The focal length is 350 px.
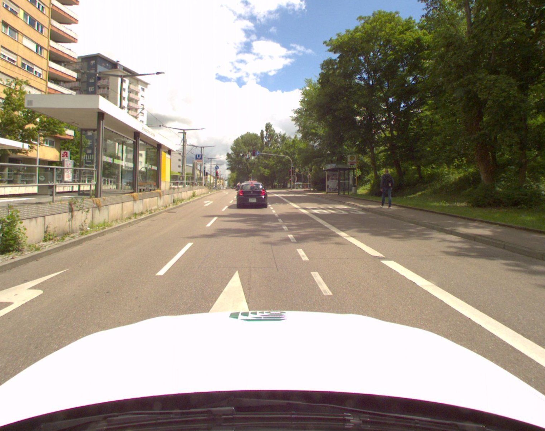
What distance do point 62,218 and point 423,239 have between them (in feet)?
30.0

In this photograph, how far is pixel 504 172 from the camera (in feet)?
63.2

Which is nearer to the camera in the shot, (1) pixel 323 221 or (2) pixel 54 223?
(2) pixel 54 223

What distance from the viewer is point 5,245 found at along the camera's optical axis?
6570 millimetres

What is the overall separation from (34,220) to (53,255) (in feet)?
3.40

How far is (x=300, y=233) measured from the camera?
32.6 ft

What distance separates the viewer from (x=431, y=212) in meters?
14.7

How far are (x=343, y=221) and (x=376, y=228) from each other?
1.98 m

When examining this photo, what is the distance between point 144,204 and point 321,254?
10.6 metres

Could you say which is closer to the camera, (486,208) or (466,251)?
(466,251)

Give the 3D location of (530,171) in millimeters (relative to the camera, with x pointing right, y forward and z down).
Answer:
(12574, 17645, -2196)

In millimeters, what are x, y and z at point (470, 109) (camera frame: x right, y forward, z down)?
(8416, 14953, -4507)

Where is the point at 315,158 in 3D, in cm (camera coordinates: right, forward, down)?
(498, 4040, -668)

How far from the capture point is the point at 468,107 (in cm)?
1460

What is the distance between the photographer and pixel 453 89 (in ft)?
46.4

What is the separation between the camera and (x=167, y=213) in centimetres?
1573

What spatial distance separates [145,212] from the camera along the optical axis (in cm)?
1466

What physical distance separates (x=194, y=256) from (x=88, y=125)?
8881 mm

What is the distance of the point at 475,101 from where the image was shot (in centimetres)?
1545

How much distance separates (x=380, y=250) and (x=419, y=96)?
722 inches

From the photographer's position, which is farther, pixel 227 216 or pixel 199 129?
pixel 199 129

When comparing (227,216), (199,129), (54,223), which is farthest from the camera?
(199,129)

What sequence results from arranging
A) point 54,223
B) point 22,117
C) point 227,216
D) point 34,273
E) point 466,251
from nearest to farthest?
point 34,273
point 466,251
point 54,223
point 227,216
point 22,117
